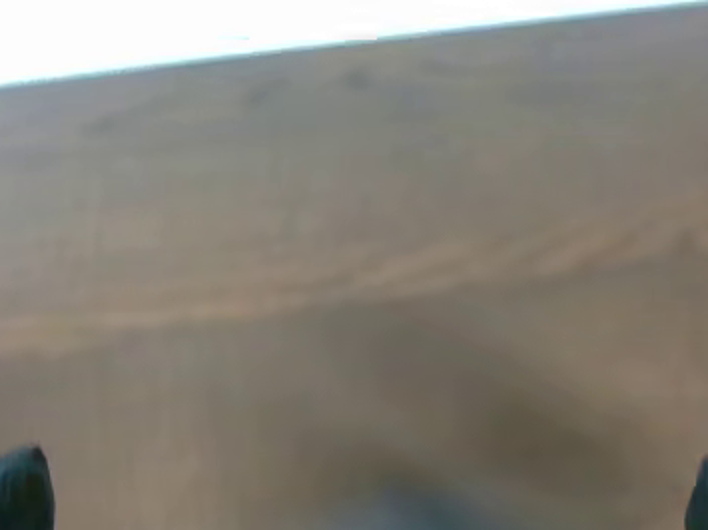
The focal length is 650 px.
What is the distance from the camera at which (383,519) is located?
0.974 feet

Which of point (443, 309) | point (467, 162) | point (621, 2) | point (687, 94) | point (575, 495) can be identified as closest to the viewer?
point (575, 495)

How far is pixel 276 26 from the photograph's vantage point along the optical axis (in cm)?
62.3

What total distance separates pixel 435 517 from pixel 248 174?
297 mm

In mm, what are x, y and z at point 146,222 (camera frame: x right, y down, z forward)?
(-146, -30, 462)

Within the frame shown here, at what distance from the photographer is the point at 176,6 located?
597 millimetres

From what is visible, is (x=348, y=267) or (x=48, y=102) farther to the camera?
(x=48, y=102)

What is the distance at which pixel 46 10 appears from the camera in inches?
22.93

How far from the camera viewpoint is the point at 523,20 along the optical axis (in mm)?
656

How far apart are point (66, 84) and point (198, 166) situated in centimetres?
20.6

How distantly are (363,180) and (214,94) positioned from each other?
19.2 centimetres

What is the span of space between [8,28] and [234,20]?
0.658ft

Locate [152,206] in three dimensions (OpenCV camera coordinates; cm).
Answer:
(-14.6, -4.3, 47.4)

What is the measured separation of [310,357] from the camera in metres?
0.367

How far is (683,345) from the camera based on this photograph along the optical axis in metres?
0.355

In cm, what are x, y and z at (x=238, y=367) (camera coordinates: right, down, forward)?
(-6.4, 5.8, 36.4)

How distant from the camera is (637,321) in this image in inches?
14.54

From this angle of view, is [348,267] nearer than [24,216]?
Yes

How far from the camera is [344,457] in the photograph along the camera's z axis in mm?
321

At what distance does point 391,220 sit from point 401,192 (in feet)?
0.104

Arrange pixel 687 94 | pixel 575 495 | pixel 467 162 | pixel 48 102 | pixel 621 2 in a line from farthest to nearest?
pixel 621 2, pixel 48 102, pixel 687 94, pixel 467 162, pixel 575 495

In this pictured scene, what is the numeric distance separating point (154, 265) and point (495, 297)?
221 millimetres

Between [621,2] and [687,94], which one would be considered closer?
[687,94]
